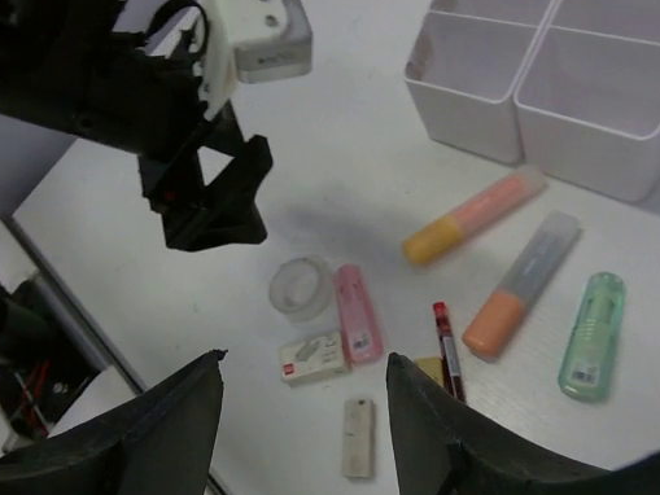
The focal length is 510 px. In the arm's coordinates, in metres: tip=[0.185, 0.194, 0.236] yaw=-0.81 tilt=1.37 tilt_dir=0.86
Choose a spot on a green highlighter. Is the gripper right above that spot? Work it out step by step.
Green highlighter: at (591, 349)
Spot straight below the gripper: (461, 473)
Gap right in the picture ≈ 0.090 m
Gap up in the picture ≈ 0.066 m
Picture right, in the arm's axes = (cos(yaw), sin(yaw)) = (cos(-0.81), sin(-0.81)) = (0.689, -0.724)
Picture up, in the arm's axes = (-sin(yaw), cos(yaw)) = (0.724, 0.689)
Move = gap right × picture right + gap up × picture up = 0.090 × (0.689, -0.724) + 0.066 × (0.724, 0.689) = (0.110, -0.020) m
Goal = tip + move = (0.185, 0.194) + (0.110, -0.020) = (0.295, 0.174) m
Length of the move = √(0.110² + (-0.020)²) = 0.112 m
Lined up (within 0.02 m)? 0.112 ≥ 0.02, so no
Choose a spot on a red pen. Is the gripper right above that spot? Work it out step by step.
Red pen: at (450, 363)
Spot straight below the gripper: (461, 473)
Gap right in the picture ≈ 0.002 m
Gap up in the picture ≈ 0.072 m
Picture right, in the arm's axes = (cos(yaw), sin(yaw)) = (cos(-0.81), sin(-0.81)) = (0.689, -0.724)
Picture up, in the arm's axes = (-sin(yaw), cos(yaw)) = (0.724, 0.689)
Move = gap right × picture right + gap up × picture up = 0.002 × (0.689, -0.724) + 0.072 × (0.724, 0.689) = (0.054, 0.048) m
Goal = tip + move = (0.185, 0.194) + (0.054, 0.048) = (0.239, 0.242) m
Length of the move = √(0.054² + 0.048²) = 0.072 m
Lined up (within 0.02 m)? 0.072 ≥ 0.02, so no
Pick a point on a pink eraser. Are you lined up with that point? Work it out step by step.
Pink eraser: at (358, 320)
Spot straight below the gripper: (461, 473)
Gap right in the picture ≈ -0.062 m
Gap up in the picture ≈ 0.114 m
Picture right, in the arm's axes = (cos(yaw), sin(yaw)) = (cos(-0.81), sin(-0.81)) = (0.689, -0.724)
Picture up, in the arm's axes = (-sin(yaw), cos(yaw)) = (0.724, 0.689)
Move = gap right × picture right + gap up × picture up = -0.062 × (0.689, -0.724) + 0.114 × (0.724, 0.689) = (0.040, 0.123) m
Goal = tip + move = (0.185, 0.194) + (0.040, 0.123) = (0.225, 0.317) m
Length of the move = √(0.040² + 0.123²) = 0.129 m
Lined up (within 0.02 m)? 0.129 ≥ 0.02, so no
